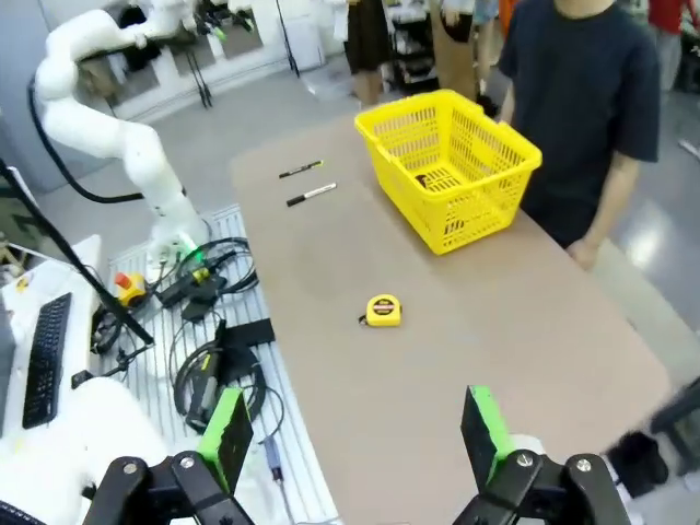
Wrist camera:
Operator: What's the distance to the tape measure from the camera position? Answer in centimetres. Format: JSON
Robot: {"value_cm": 70.3}
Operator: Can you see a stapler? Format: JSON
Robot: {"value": false}
Operator: What's the distance to the spot at (512,252) from the camera position? Answer in centimetres. Format: JSON
Robot: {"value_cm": 76.2}
